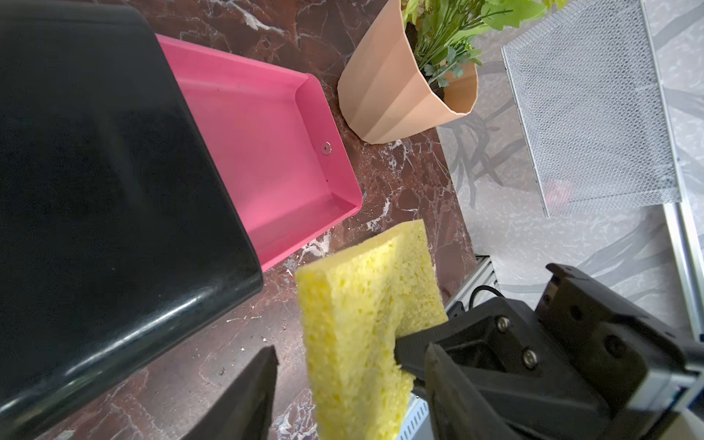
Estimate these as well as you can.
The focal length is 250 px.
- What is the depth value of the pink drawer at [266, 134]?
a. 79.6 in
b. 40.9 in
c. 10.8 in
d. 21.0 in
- c.
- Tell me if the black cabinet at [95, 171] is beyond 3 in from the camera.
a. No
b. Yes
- b.
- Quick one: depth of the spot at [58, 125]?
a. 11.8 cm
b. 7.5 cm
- a.
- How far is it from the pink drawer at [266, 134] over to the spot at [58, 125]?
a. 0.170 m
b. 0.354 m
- a.
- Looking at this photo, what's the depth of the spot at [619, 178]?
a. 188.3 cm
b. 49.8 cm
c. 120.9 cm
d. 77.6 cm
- b.
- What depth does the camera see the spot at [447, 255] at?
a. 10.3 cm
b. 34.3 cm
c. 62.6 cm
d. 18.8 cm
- c.
